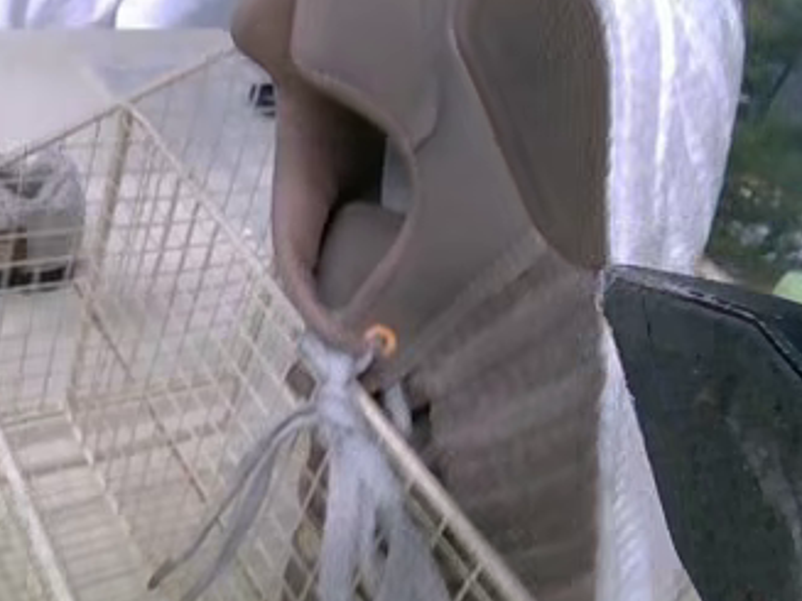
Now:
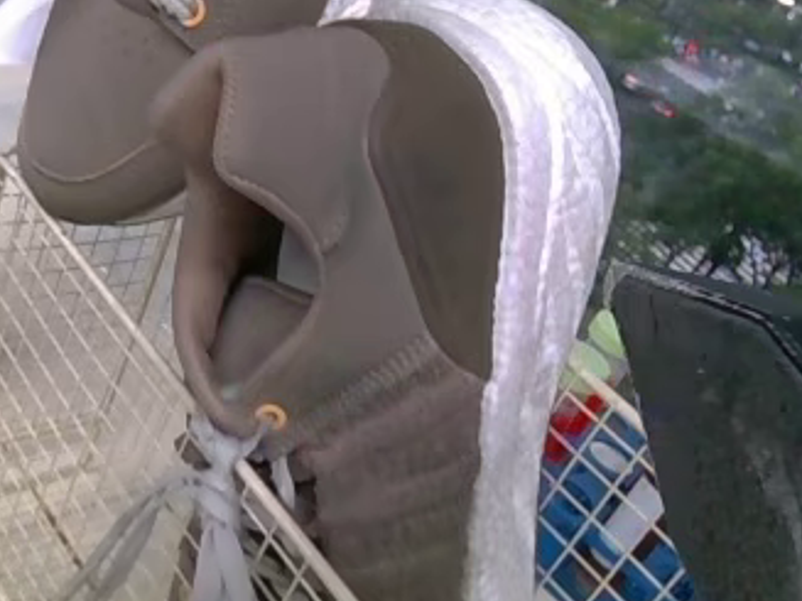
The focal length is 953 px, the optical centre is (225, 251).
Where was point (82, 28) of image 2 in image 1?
moved
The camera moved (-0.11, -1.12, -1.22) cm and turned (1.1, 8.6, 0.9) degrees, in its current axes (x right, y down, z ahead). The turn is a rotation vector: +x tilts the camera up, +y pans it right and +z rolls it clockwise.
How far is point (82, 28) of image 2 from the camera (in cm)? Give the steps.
Match in image 1: it moved, so can't triangulate
Depth by eye ≈ 25.9 cm
